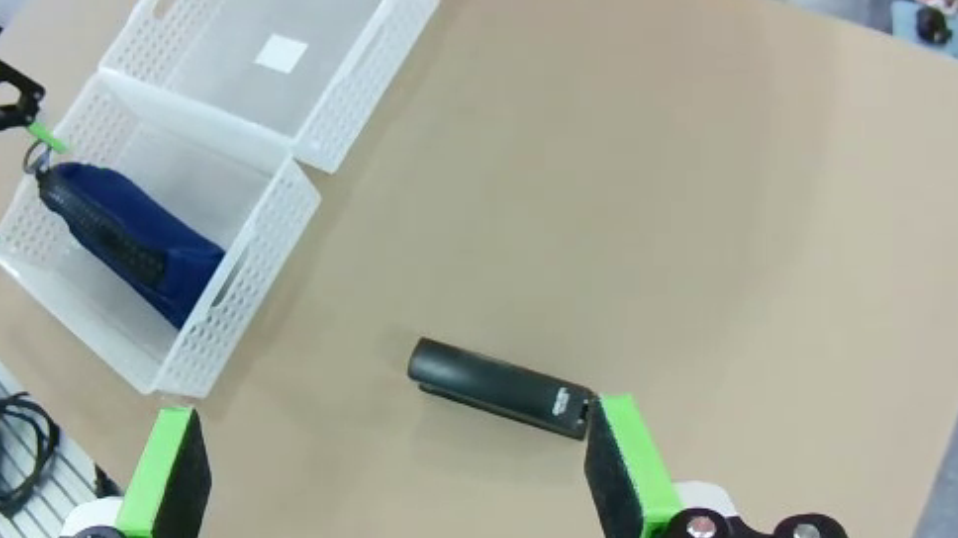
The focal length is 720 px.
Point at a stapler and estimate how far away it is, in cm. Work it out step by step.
Position in the image: (501, 388)
Endpoints: (492, 412), (507, 363)
Size in pixels = √((507 - 492)² + (412 - 363)²) = 51 px
Physical size ≈ 3.2 cm
Distance = focal length × physical size / size in pixels = 720 × 3.2 / 51 = 45.2 cm
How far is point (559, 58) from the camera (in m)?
0.557
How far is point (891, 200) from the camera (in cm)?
40.6
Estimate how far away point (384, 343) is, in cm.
51.6
